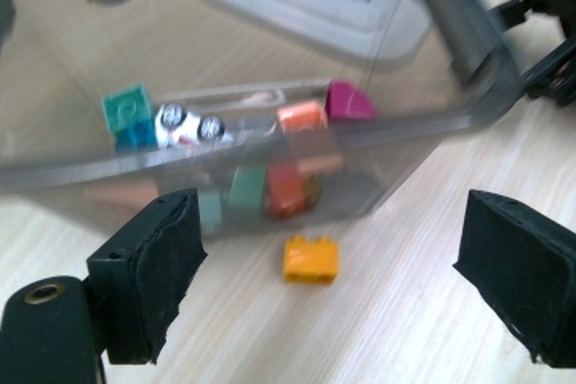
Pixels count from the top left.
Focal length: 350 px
If the orange brick located at (x=311, y=258) were mistakenly moved to exactly where the teal brick located at (x=127, y=106) is, would it shift to the right or left?
(1) left
(2) right
-> (1)
Hooking the teal brick located at (x=127, y=106) and towing it rightward across the picture would take it which way, away from the centre or toward the centre?
(1) away from the centre
(2) toward the centre
-> (2)
